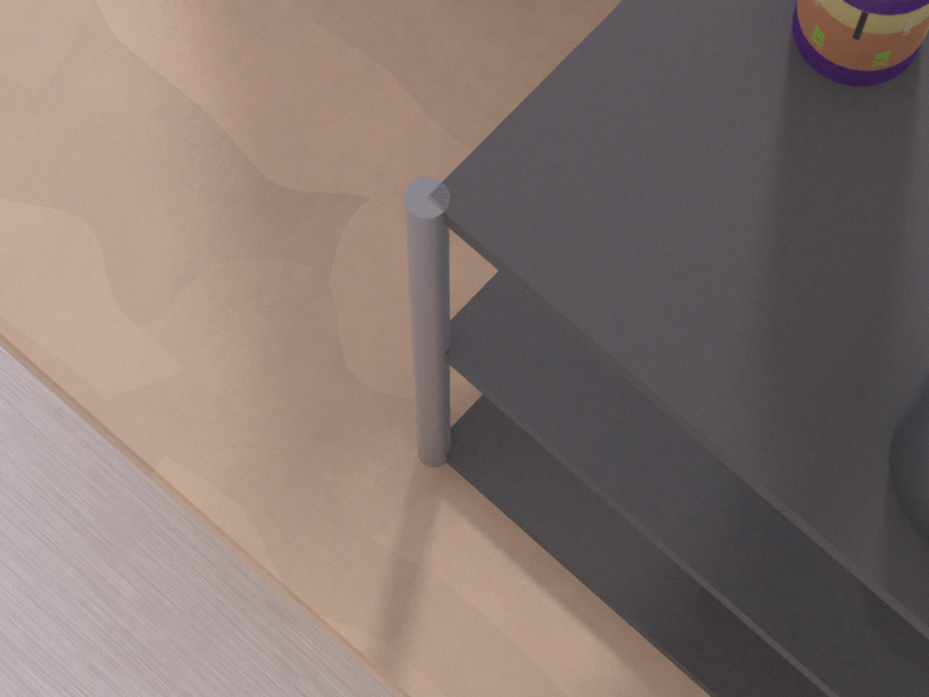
pixel (606, 448) camera range (cm) = 105
pixel (650, 671) camera range (cm) = 121
pixel (684, 1) camera range (cm) = 93
pixel (128, 504) camera range (cm) = 201
pixel (423, 238) camera range (cm) = 92
pixel (749, 645) camera range (cm) = 120
